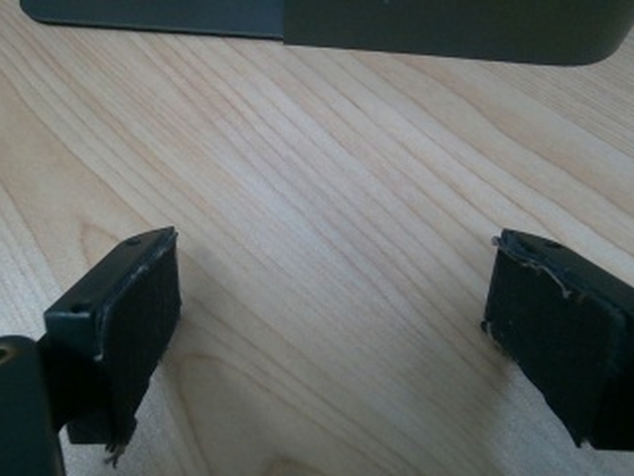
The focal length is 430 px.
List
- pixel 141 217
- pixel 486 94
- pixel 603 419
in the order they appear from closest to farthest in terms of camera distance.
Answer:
pixel 603 419
pixel 141 217
pixel 486 94

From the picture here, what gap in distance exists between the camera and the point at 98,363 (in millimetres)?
59

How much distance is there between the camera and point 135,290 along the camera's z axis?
69 mm

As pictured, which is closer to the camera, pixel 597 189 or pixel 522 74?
pixel 597 189

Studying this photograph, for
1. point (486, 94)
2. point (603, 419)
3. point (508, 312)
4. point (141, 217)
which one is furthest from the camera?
point (486, 94)

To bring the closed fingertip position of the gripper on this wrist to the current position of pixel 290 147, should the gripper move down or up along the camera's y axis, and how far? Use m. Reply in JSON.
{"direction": "up", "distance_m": 0.033}

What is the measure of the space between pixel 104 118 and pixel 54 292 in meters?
0.058

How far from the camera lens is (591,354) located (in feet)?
0.207

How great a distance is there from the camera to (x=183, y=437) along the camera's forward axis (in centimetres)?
8.9

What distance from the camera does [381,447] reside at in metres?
0.091

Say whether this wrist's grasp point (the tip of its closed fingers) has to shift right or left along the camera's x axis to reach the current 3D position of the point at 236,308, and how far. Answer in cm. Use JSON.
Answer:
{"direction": "left", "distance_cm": 2.1}

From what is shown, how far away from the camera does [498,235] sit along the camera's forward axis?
0.117 metres

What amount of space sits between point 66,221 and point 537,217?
128 millimetres

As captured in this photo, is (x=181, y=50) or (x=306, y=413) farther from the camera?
(x=181, y=50)

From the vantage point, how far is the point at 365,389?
0.316 feet

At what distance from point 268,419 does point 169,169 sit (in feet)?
0.241

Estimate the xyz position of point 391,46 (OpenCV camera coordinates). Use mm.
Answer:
(25, -66, 149)

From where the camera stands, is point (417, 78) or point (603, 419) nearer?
point (603, 419)

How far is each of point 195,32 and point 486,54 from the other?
10.2cm

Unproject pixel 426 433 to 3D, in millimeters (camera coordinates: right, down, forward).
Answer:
(23, 41, 93)

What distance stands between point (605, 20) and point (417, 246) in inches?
3.90

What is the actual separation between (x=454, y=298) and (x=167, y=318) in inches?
2.67

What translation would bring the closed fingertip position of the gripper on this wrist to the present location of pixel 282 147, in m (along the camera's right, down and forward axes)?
(-0.012, -0.033, 0.015)

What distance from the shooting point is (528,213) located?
0.397ft

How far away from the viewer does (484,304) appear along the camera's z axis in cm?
10.8

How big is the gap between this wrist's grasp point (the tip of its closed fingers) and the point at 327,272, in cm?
0.4

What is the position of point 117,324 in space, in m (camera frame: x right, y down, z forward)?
(-0.030, 0.013, 0.063)
